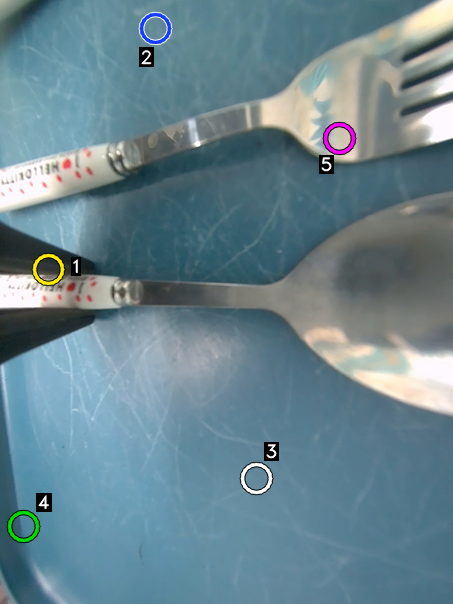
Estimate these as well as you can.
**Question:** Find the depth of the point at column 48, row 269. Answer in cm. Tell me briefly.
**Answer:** Depth: 7.3 cm.

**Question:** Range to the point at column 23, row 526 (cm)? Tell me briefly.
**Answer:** Around 15.3 cm.

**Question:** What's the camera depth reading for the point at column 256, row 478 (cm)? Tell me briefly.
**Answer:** 7.4 cm, roughly.

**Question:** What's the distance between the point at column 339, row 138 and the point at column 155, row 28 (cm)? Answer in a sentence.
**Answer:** I get 6.2 cm.

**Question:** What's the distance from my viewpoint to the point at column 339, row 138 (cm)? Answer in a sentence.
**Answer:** The camera is 5.1 cm from the point at column 339, row 138.

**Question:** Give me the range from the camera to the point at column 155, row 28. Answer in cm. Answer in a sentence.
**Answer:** The point at column 155, row 28 sits about 6.8 cm away.

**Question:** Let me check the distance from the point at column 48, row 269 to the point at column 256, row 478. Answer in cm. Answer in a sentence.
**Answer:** The distance is about 8.2 cm.

